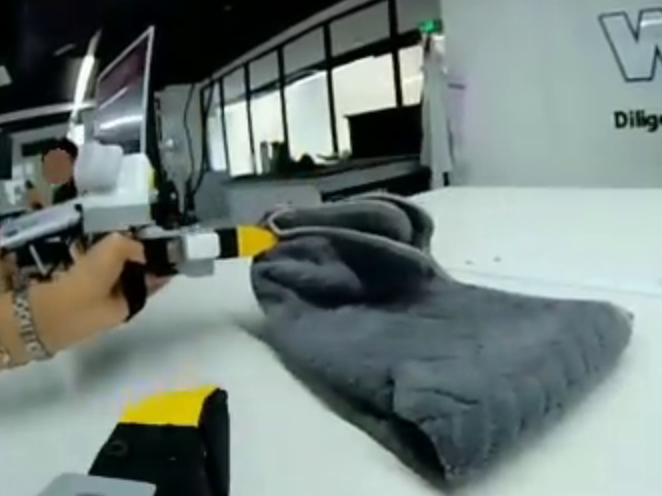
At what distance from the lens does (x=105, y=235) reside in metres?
0.31

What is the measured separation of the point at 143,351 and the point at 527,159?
266.5cm

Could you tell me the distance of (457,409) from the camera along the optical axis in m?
0.18

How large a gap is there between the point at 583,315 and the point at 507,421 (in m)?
0.11

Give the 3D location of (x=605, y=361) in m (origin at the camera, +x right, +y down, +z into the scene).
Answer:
(0.162, 0.075, 0.214)

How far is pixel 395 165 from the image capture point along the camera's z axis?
269.3cm

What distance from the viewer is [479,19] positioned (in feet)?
8.02

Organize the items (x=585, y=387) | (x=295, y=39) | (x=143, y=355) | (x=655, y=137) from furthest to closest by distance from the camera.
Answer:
(x=295, y=39)
(x=655, y=137)
(x=143, y=355)
(x=585, y=387)

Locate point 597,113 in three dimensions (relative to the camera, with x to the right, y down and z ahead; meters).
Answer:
(1.598, -0.826, 2.126)

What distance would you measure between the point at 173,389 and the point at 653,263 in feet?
1.61

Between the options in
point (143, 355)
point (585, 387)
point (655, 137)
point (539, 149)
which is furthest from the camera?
point (539, 149)

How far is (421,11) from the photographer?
3491 mm

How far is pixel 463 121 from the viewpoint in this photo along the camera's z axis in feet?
8.93

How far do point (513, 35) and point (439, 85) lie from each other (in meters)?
0.61

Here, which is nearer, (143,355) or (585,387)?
(585,387)

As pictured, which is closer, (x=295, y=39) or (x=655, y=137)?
(x=655, y=137)

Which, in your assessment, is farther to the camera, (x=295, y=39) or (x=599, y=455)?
(x=295, y=39)

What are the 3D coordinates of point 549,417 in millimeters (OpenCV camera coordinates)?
(115, 99, 202)

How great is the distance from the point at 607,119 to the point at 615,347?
8.303 feet

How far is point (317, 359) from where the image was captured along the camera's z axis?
28.9 centimetres

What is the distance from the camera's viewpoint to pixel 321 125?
194.95 inches

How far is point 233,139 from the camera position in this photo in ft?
21.36

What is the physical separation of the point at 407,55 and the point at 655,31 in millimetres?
2440
